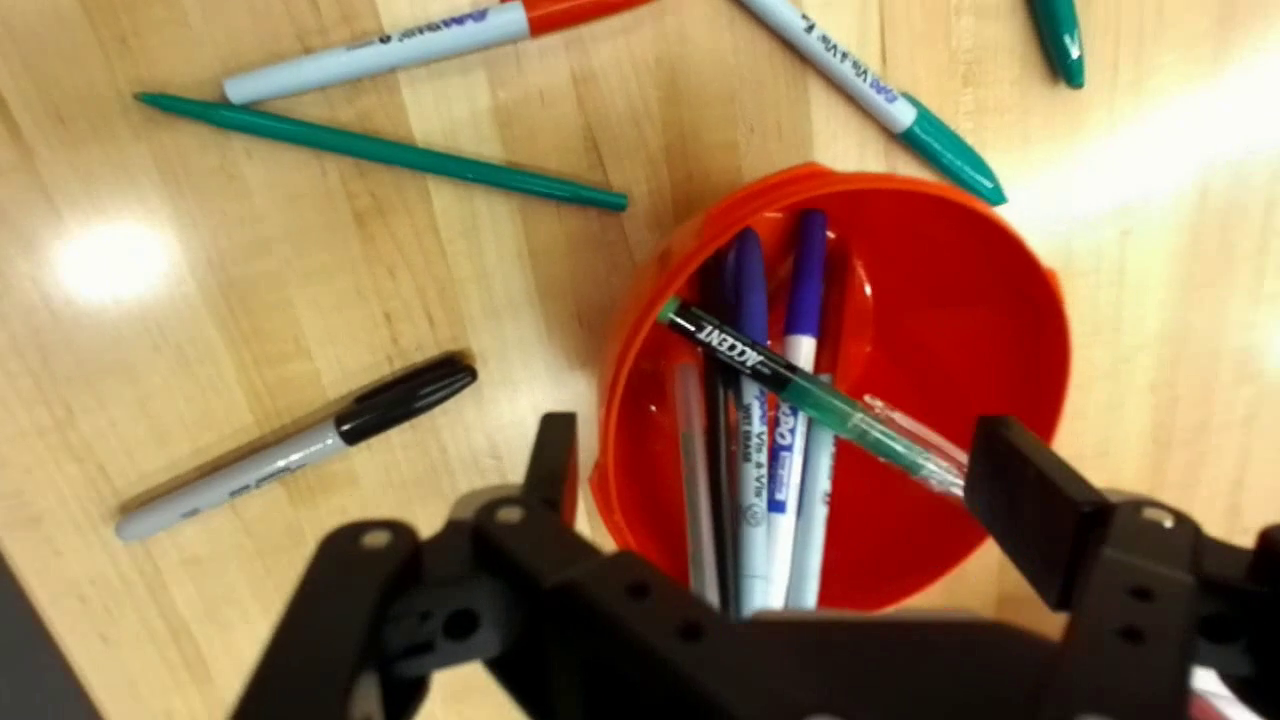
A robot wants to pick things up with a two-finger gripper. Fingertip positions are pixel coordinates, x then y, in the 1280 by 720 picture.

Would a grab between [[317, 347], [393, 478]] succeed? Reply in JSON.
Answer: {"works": true}

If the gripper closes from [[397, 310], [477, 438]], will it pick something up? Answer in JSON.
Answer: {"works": false, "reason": "off_balance"}

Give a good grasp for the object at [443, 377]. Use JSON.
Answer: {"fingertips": [[273, 407], [327, 481]]}

